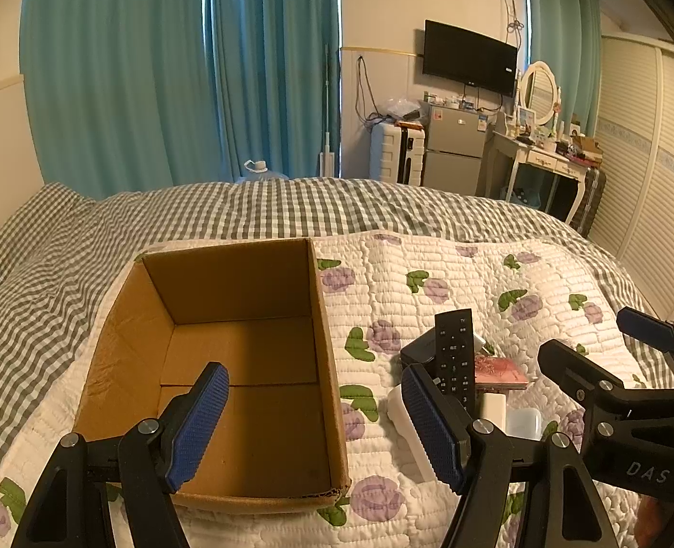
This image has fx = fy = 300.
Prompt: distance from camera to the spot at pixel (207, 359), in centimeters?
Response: In camera coordinates, the spot at pixel (207, 359) has a depth of 28.6cm.

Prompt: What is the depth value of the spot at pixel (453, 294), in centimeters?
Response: The range from the camera to the spot at pixel (453, 294) is 38.9cm.

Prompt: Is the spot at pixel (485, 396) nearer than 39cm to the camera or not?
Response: Yep

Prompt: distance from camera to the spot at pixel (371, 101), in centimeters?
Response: The camera is separated from the spot at pixel (371, 101) by 181.3cm.

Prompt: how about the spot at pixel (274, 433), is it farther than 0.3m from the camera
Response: Nope

